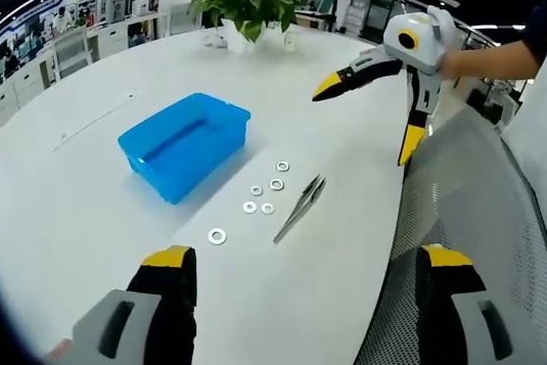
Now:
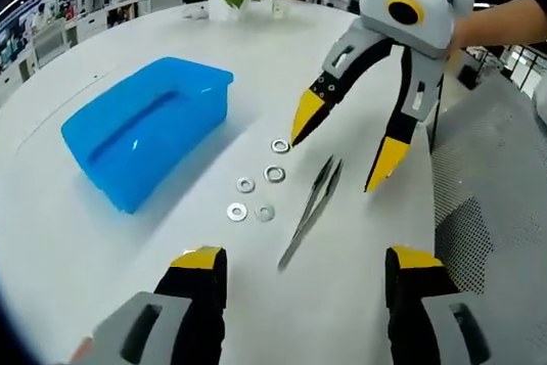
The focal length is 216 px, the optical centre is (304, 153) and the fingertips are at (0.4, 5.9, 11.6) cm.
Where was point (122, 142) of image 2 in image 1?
[166, 154]
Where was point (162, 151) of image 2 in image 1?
[198, 164]
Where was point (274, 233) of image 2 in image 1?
[273, 222]
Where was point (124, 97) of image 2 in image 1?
[166, 121]
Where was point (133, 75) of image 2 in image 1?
[172, 105]
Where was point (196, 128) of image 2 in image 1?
[223, 151]
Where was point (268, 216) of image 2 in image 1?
[270, 211]
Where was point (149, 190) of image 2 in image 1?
[188, 190]
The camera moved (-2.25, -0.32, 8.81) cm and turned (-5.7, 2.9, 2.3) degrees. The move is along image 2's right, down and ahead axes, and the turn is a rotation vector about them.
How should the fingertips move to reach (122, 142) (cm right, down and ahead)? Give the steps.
Match in image 1: (166, 154)
Lens distortion: too large to triangulate
Depth ≈ 17.2 cm
Right of the camera ≈ -19.7 cm
Down from the camera ≈ -1.2 cm
Offset = (right, down, depth) - fingertips = (-19.7, -1.2, 17.2) - (0.4, 5.9, 11.6) = (-20.1, -7.1, 5.6) cm
Between the fingers? no
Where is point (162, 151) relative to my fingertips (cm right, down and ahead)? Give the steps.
Match in image 1: (198, 164)
Lens distortion: too large to triangulate
Depth ≈ 14.9 cm
Right of the camera ≈ -11.6 cm
Down from the camera ≈ -0.1 cm
Offset = (right, down, depth) - fingertips = (-11.6, -0.1, 14.9) - (0.4, 5.9, 11.6) = (-12.0, -6.0, 3.3) cm
Between the fingers? no
